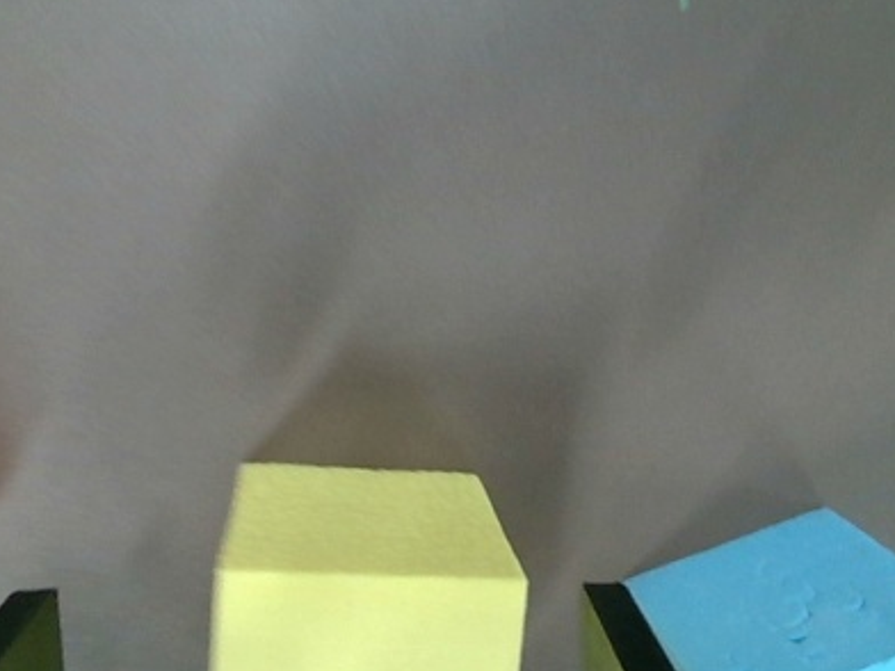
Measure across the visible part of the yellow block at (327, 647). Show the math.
Actual size ≈ 5.6 cm
Edges: (212, 642), (520, 657)
Apparent size = √((520 − 212)² + (657 − 642)²) = 308 px
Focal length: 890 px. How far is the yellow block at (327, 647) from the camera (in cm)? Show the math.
Distance from the camera = focal length × actual size / apparent size = 890 × 5.6 / 308 = 16.2 cm
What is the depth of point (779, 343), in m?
0.226
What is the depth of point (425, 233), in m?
0.216
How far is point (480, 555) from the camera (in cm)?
17.2
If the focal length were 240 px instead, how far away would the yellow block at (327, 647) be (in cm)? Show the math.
Distance from the camera = focal length × actual size / apparent size = 240 × 5.6 / 308 = 4.4 cm
